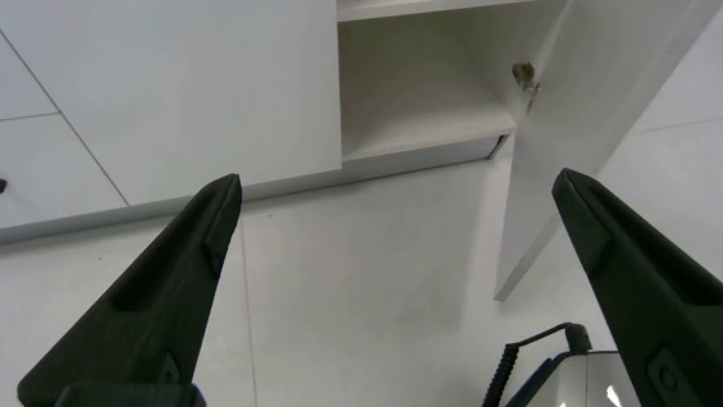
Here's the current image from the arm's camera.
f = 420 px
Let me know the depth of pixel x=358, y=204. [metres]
0.879 meters.

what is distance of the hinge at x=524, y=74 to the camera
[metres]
0.786 meters.

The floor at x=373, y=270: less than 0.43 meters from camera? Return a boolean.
False

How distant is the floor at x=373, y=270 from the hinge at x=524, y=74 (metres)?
0.468 meters.

